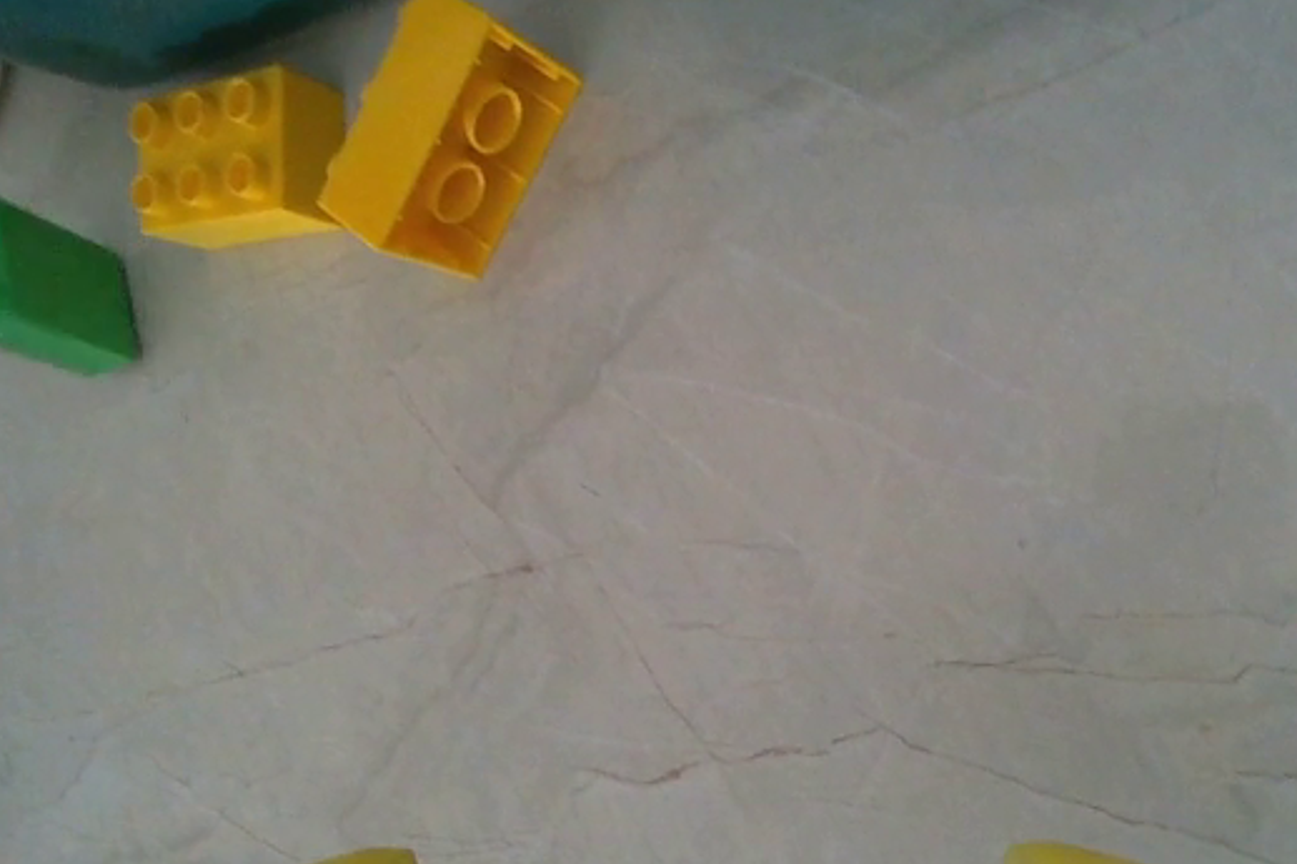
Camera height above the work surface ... 17.8 centimetres.
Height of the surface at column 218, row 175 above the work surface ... 1.9 centimetres.
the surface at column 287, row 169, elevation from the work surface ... 1.8 centimetres.
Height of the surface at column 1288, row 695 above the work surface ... 0.0 centimetres.
